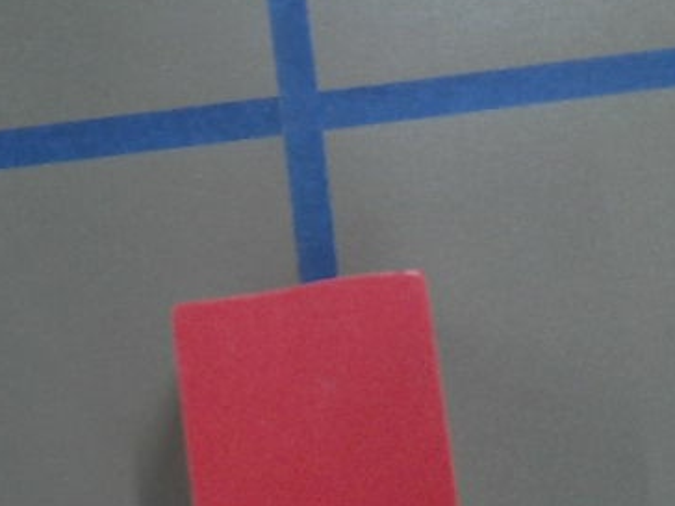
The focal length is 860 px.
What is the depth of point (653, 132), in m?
0.216
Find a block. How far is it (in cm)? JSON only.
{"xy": [310, 380], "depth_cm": 16.7}
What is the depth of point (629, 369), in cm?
21.4
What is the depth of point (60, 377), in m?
0.217
